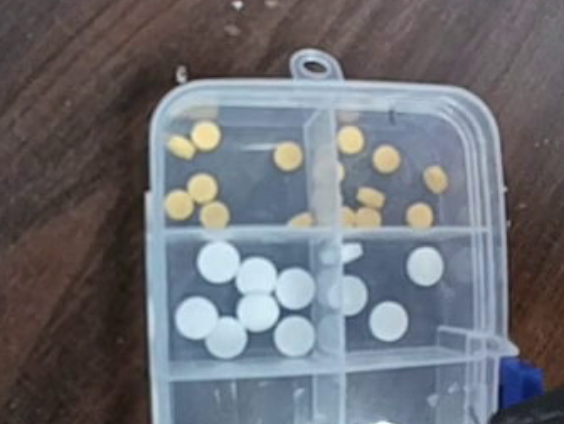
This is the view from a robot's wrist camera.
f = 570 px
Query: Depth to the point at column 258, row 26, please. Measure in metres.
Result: 0.124 m
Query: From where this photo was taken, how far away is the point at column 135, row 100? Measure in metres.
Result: 0.116 m
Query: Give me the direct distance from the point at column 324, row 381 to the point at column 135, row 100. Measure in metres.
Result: 0.070 m
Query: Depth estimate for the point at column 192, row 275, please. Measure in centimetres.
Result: 11.0 cm
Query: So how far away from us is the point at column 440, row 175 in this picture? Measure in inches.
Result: 4.8 in
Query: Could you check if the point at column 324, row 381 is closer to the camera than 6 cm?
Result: No
